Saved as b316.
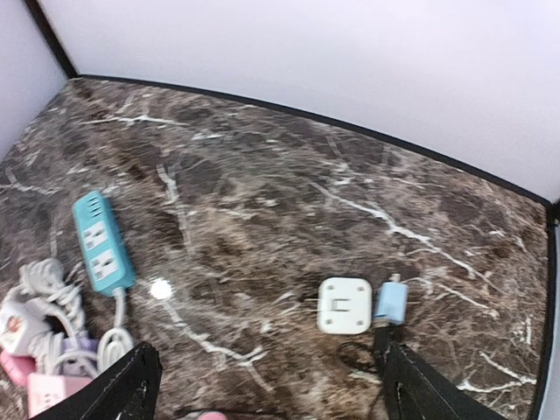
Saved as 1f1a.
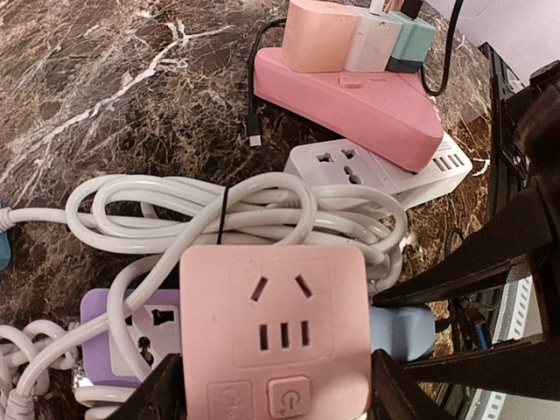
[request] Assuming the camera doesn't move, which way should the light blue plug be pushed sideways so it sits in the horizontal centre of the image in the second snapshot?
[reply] Left.
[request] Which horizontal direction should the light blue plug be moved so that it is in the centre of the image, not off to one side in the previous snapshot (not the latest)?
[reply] Right.
